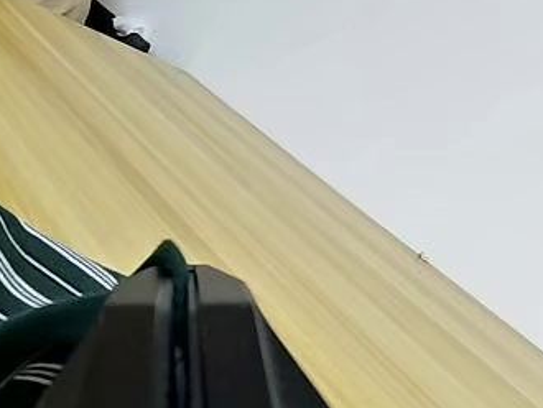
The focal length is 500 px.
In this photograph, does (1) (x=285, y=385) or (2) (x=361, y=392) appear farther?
(2) (x=361, y=392)

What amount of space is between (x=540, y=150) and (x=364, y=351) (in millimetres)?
455

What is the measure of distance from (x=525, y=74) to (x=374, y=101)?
0.661ft

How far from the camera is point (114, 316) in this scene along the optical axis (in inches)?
2.79

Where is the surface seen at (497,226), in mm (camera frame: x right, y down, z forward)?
(303, 33, 748)

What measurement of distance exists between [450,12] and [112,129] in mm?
538

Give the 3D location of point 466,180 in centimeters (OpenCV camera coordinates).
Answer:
(27.1, -3.2, 77.4)

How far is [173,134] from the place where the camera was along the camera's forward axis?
2.048 ft

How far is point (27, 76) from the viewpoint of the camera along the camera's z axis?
514 millimetres

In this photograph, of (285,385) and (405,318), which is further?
(405,318)

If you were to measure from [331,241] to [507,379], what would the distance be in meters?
0.220

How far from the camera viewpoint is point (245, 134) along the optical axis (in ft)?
2.768

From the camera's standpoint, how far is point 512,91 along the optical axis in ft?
2.460

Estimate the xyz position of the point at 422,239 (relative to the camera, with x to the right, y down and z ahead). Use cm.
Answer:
(22.1, 5.5, 79.7)

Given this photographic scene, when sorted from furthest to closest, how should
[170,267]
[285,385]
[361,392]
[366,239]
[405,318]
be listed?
[366,239], [405,318], [361,392], [170,267], [285,385]

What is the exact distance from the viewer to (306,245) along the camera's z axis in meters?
0.545

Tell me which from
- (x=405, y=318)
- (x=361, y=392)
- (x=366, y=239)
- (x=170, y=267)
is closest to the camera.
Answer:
(x=170, y=267)

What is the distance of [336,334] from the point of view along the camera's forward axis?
1.348 ft

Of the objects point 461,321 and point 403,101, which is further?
point 403,101

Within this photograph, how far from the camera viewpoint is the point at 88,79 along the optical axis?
62.0 centimetres

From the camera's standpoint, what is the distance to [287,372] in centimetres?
6.9

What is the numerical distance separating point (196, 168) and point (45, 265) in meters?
0.355

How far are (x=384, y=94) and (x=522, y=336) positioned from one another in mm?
399
